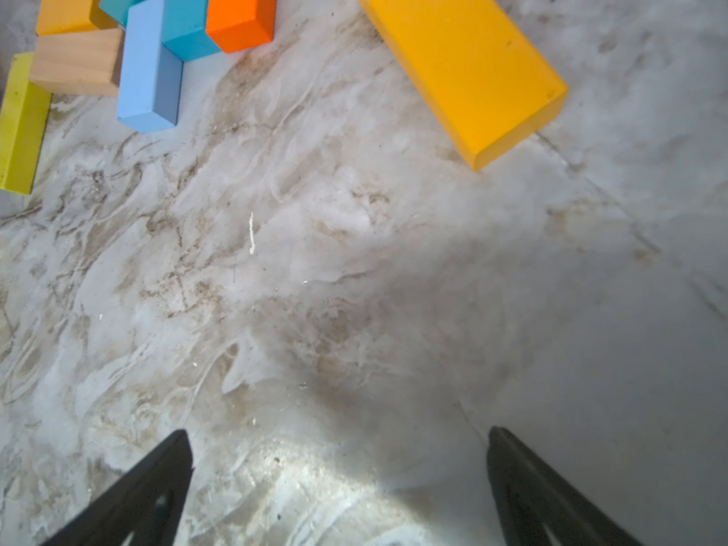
Who is nearer to the camera, pixel column 58, row 274 or pixel column 188, row 467?
Answer:
pixel column 188, row 467
So how much further back is pixel column 248, row 202 than the orange-yellow block located at column 469, row 74, then?
Answer:
~0.040 m
Which is more close to camera, pixel column 409, row 206 or pixel column 522, row 491?
Answer:
pixel column 522, row 491
Compute the norm of the vector from pixel column 375, row 231 to the orange-yellow block located at column 469, row 74.
Answer:
~0.056 m
Estimate depth: pixel column 375, row 231.
Answer:
~0.120 m
Work out how far pixel column 409, row 206 is from pixel column 522, row 491.
Answer:
~0.086 m
Give an estimate of the distance between pixel column 248, row 202 and pixel column 540, row 347.
Answer:
~0.127 m
